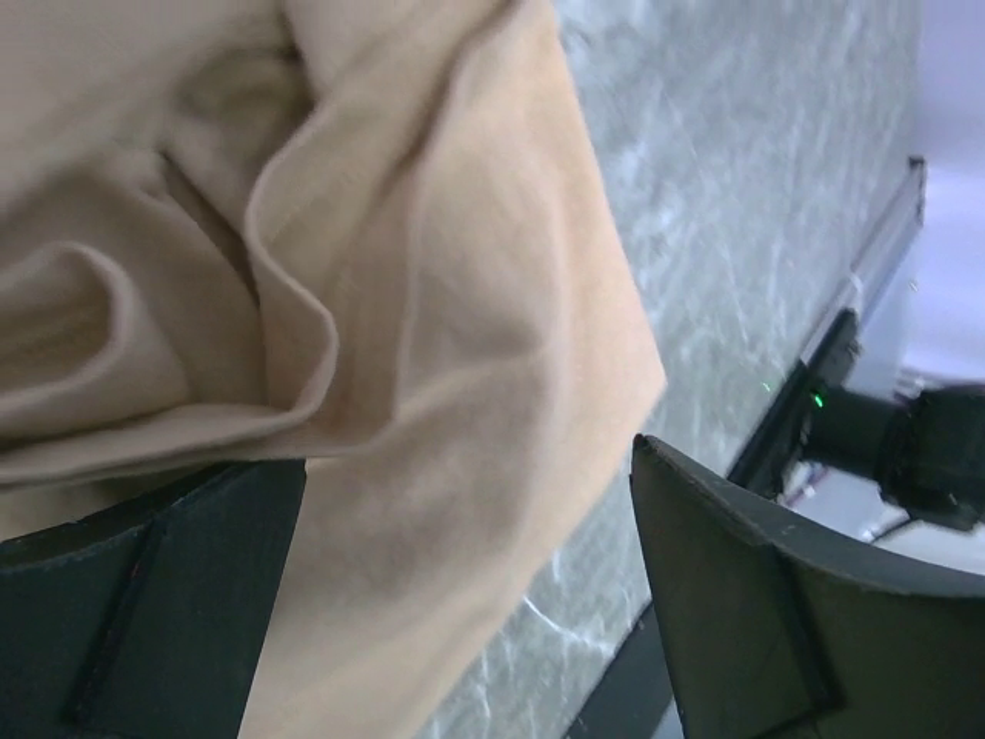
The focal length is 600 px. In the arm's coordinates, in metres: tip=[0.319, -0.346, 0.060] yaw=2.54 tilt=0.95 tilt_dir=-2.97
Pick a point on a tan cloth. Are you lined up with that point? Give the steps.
Tan cloth: pixel (305, 227)
Spot straight below the gripper: (403, 418)
Gap right in the picture: about -0.025 m
Gap up in the picture: about 0.052 m
Picture right, in the arm's axes = (cos(yaw), sin(yaw)) = (cos(2.54), sin(2.54)) = (-0.824, 0.566)
Picture up, in the arm's axes = (-sin(yaw), cos(yaw)) = (-0.566, -0.824)
Move = gap right * picture right + gap up * picture up = -0.025 * (-0.824, 0.566) + 0.052 * (-0.566, -0.824) = (-0.009, -0.057) m
Target = tip + move = (0.319, -0.346) + (-0.009, -0.057) = (0.310, -0.403) m
Length of the move = sqrt((-0.009)^2 + (-0.057)^2) = 0.058 m
Lined up (within 0.02 m)? 0.058 >= 0.02, so no
